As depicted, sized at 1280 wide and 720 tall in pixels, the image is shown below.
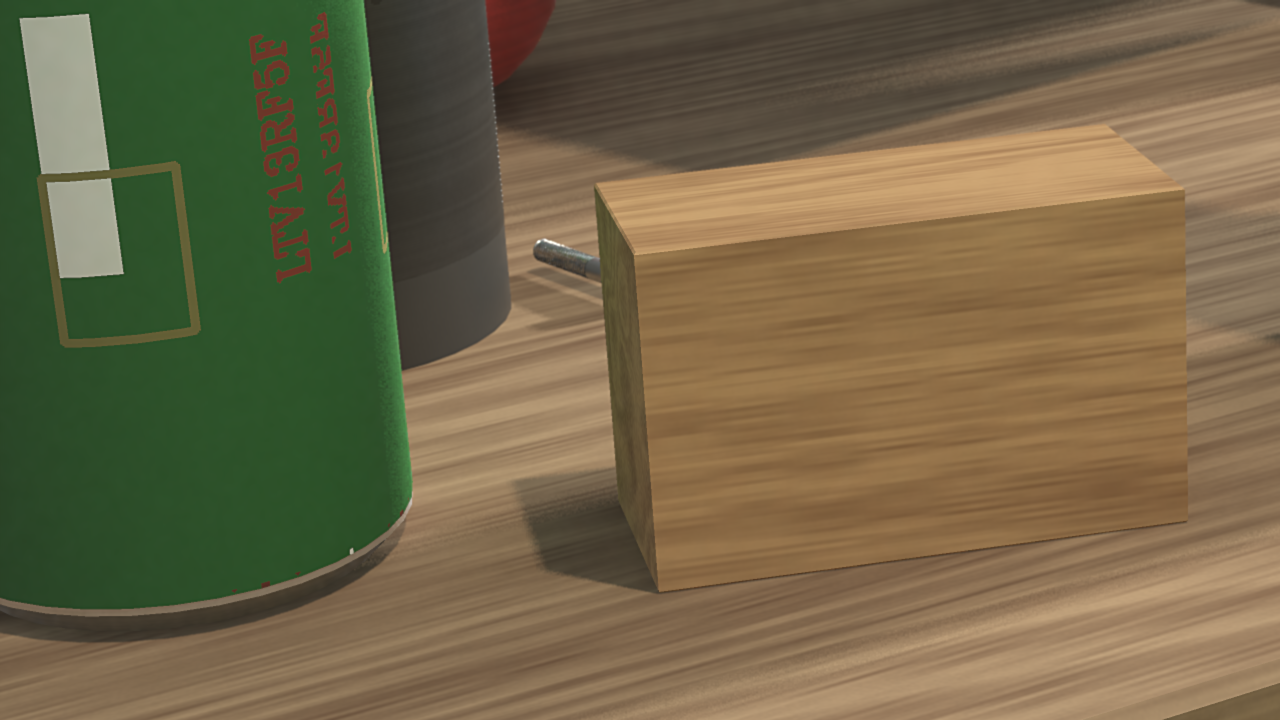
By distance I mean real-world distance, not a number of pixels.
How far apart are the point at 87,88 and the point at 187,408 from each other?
0.141 feet

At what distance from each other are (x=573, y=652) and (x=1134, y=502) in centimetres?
7.9

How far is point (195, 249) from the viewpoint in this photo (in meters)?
0.381

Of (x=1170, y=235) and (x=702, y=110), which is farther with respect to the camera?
(x=702, y=110)

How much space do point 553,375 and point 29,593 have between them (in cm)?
10.9

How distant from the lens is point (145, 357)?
0.384m

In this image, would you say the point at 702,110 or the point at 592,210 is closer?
the point at 592,210

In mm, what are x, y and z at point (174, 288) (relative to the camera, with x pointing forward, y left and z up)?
(382, 58, 9)

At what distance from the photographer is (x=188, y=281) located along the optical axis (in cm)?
38.2

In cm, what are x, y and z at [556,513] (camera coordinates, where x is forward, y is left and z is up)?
(42.8, 1.2, -2.1)

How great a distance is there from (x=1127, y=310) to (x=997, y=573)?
3.8 centimetres

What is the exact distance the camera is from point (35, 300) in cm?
38.2

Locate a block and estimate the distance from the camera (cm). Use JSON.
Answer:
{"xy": [895, 353], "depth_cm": 39.5}

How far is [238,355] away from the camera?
15.26 inches

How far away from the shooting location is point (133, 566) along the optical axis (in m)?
0.393

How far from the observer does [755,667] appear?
0.378m

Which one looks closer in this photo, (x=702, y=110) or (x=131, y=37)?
(x=131, y=37)

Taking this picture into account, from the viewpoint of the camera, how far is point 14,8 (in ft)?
1.209
